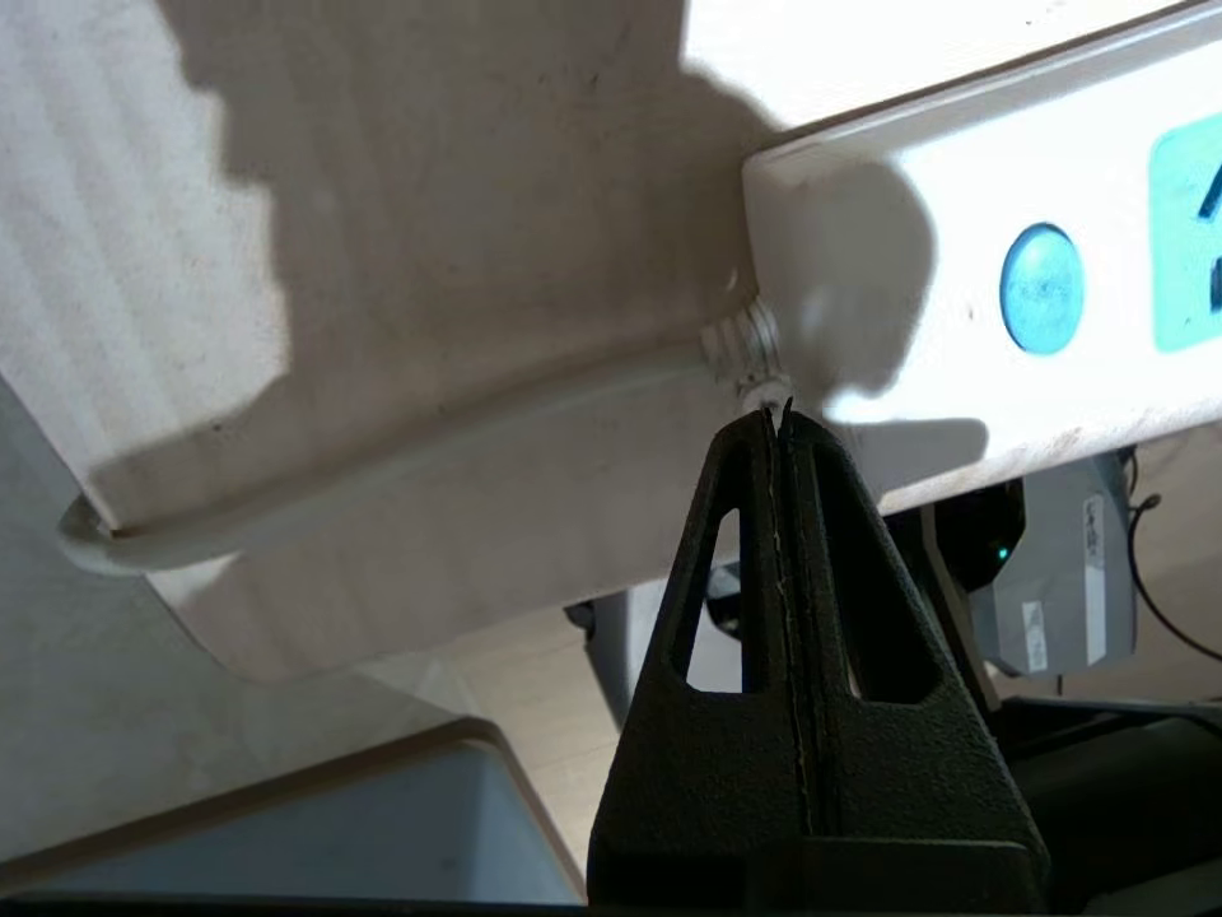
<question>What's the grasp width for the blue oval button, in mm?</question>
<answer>13 mm</answer>
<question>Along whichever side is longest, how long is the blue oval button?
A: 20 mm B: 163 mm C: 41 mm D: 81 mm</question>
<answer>A</answer>
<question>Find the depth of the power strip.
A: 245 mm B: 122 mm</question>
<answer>B</answer>
